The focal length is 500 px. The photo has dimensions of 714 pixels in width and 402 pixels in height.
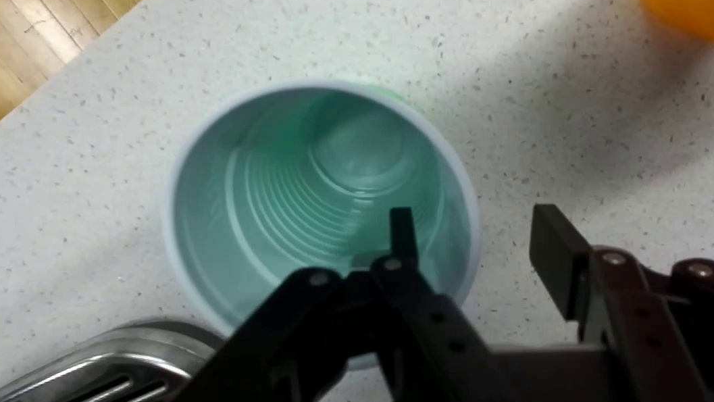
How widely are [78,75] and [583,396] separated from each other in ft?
0.866

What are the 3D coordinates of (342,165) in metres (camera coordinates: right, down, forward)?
(-0.006, -0.016, 0.227)

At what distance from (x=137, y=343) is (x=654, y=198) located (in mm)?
279

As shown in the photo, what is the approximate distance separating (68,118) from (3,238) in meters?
0.086

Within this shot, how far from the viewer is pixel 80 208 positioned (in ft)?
0.922

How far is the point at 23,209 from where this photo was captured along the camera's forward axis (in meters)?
0.285

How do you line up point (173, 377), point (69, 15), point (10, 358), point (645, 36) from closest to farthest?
point (645, 36) < point (173, 377) < point (10, 358) < point (69, 15)

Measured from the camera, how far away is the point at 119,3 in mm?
1043

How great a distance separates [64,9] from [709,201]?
1204 mm

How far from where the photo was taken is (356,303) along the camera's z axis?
4.71 inches

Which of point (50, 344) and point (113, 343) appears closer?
point (113, 343)

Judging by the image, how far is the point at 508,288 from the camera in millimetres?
269

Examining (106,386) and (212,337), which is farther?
(212,337)

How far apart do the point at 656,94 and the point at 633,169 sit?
3.7 centimetres

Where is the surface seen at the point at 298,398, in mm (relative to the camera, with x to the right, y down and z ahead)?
(-12, 41, 105)

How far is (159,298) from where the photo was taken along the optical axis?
0.972 ft

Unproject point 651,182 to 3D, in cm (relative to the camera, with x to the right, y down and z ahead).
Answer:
(14.7, -0.9, 24.0)

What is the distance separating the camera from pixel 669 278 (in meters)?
0.120

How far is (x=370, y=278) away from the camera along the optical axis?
12.5cm

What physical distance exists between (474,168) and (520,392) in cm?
17.5

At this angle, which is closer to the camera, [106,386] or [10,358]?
[106,386]

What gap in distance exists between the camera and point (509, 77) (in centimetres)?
23.1

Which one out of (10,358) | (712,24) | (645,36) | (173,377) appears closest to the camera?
(712,24)
